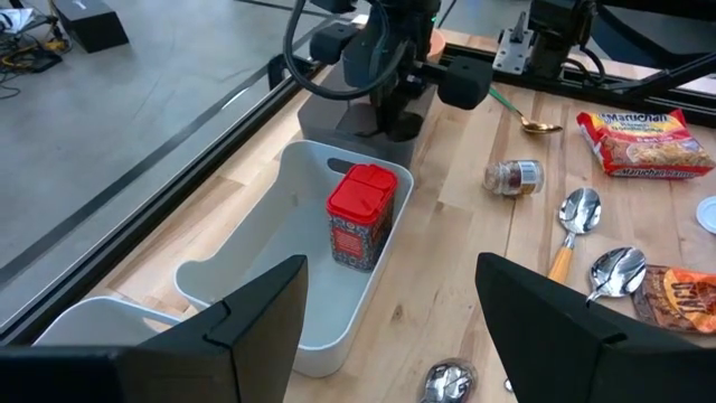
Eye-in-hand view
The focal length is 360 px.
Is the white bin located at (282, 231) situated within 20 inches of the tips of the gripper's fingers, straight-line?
yes
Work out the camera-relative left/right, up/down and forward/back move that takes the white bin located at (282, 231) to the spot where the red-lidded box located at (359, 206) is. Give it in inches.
3.3 inches to the right; 1.1 inches up; 3.4 inches back
